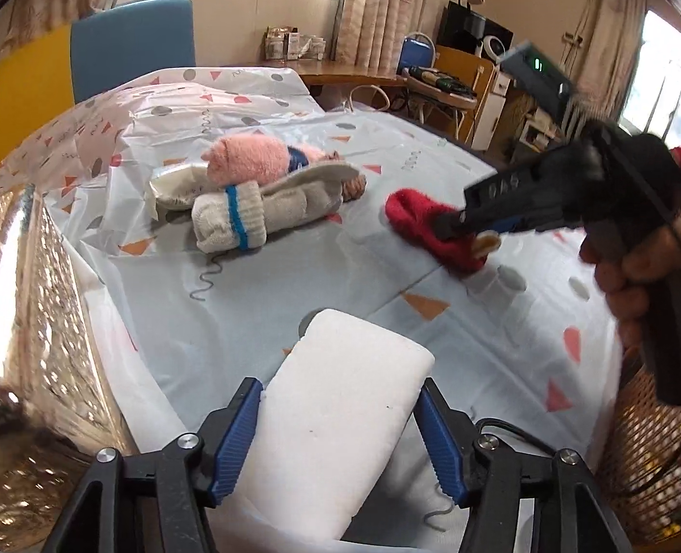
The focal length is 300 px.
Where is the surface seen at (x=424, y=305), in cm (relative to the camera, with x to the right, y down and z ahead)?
(5.7, 1.9, 19.4)

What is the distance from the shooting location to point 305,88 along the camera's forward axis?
0.661 metres

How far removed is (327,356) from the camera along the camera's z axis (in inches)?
4.70

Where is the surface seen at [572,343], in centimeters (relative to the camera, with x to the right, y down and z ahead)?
(19.4, 5.1, 18.6)

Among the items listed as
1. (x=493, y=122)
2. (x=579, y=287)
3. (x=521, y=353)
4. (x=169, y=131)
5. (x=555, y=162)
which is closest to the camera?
(x=555, y=162)

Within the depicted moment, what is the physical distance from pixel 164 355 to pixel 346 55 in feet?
4.830

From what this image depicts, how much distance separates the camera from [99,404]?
3.36 inches

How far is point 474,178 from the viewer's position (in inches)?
14.58

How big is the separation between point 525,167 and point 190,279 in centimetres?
21.2

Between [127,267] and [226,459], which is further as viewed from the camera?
[127,267]

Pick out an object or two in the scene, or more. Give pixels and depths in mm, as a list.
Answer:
- white foam block [335,425]: 98 mm

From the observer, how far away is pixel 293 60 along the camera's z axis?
103.7cm

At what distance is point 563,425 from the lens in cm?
13.7

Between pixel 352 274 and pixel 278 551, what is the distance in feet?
0.565

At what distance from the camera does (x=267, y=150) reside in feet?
0.668

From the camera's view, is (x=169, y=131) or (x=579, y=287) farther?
(x=169, y=131)

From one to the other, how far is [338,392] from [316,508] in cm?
4.5

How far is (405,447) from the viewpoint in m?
0.127
